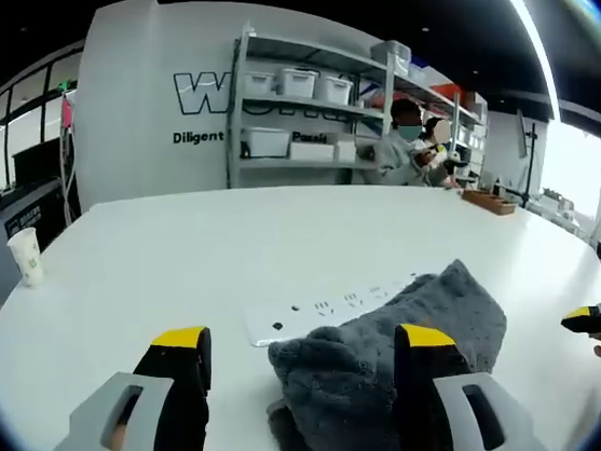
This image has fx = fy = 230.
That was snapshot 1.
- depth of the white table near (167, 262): 310 millimeters
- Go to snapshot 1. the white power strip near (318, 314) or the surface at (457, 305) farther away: The white power strip near (318, 314)
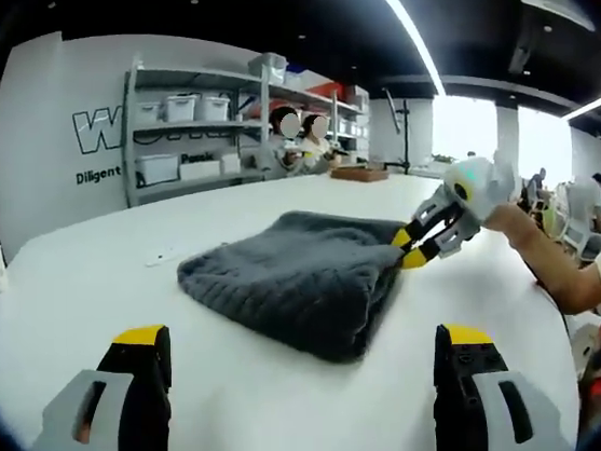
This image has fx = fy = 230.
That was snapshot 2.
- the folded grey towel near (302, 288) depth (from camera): 181 millimeters
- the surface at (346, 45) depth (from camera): 2777 millimeters
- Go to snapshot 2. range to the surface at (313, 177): 1391 millimeters
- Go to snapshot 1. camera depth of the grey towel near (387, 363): 115 millimeters
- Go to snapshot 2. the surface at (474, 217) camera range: 224 millimeters
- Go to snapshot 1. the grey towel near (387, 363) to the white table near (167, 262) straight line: 326 millimeters
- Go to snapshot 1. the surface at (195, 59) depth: 1671 millimeters
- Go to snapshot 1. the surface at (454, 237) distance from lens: 476 millimeters
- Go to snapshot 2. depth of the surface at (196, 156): 2496 millimeters
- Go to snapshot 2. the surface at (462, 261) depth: 305 millimeters
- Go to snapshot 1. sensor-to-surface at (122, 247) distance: 331 millimeters
